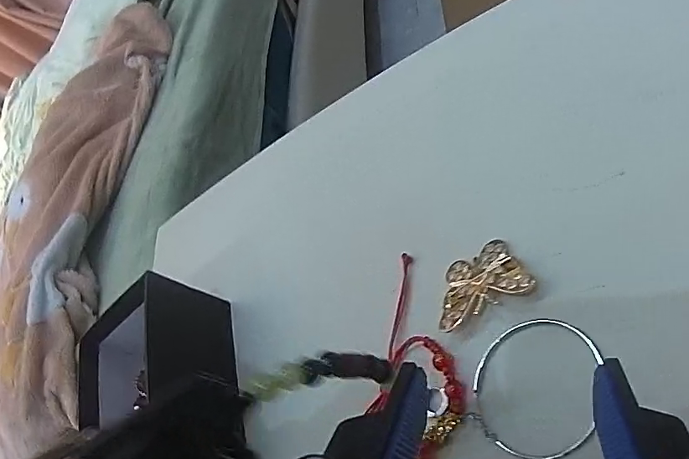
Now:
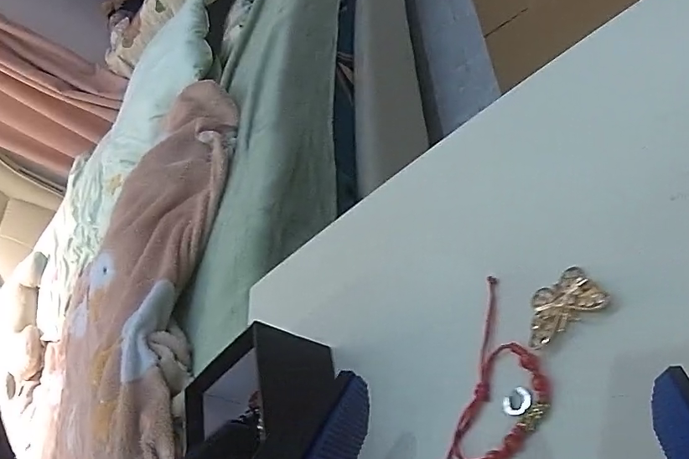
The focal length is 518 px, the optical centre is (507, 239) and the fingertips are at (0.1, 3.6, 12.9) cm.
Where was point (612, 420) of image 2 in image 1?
[531, 409]
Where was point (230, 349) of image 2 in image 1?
[124, 299]
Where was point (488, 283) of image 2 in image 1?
[402, 261]
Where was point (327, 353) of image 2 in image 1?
[225, 309]
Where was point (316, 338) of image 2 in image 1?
[214, 292]
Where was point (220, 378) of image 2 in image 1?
[117, 327]
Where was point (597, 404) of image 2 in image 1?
[514, 394]
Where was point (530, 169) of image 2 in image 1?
[459, 123]
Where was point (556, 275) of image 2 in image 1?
[477, 249]
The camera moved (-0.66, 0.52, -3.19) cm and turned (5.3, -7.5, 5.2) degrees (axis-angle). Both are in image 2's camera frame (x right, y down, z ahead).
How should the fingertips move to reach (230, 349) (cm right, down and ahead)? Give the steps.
Match in image 1: (124, 299)
Lens distortion: too large to triangulate
Depth ≈ 28.7 cm
Right of the camera ≈ -17.4 cm
Down from the camera ≈ 6.9 cm
Offset = (right, down, depth) - fingertips = (-17.4, 6.9, 28.7) - (0.1, 3.6, 12.9) = (-17.5, 3.3, 15.8) cm
Would the fingertips close on that exact spot? no
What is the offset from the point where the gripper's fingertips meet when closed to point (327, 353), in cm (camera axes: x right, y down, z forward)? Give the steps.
Match in image 1: (225, 309)
Lens distortion: too large to triangulate
Depth ≈ 31.0 cm
Right of the camera ≈ -11.5 cm
Down from the camera ≈ 7.2 cm
Offset = (right, down, depth) - fingertips = (-11.5, 7.2, 31.0) - (0.1, 3.6, 12.9) = (-11.6, 3.6, 18.1) cm
Would the fingertips close on that exact spot? no
